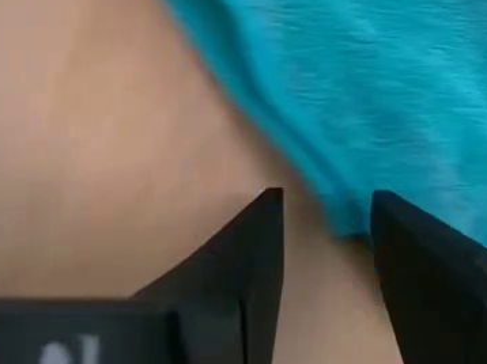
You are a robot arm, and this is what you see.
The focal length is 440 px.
Does the end effector have to travel left to line up with the teal towel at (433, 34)?
No
if the hand moves 0.9 inches straight ahead, does it still fall short of the teal towel
Yes
